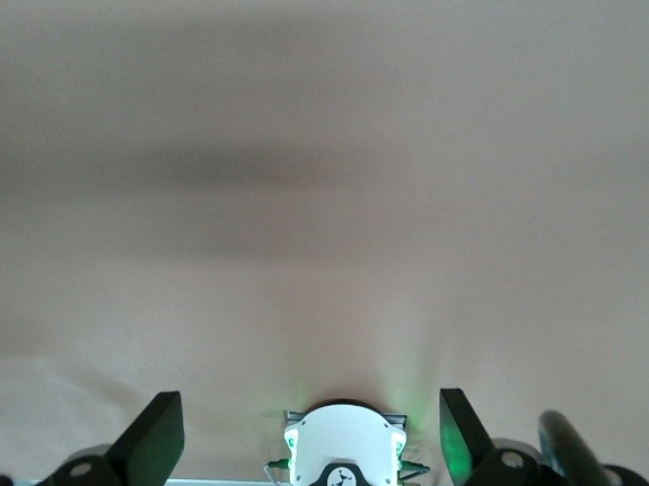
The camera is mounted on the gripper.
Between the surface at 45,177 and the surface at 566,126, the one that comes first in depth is the surface at 566,126.
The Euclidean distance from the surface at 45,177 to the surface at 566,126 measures 545 mm.
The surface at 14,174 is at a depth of 486 mm.
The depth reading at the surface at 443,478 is 750 mm.
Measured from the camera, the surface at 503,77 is 390 mm away.
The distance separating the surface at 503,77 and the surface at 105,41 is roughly 367 mm.
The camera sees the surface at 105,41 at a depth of 402 mm.
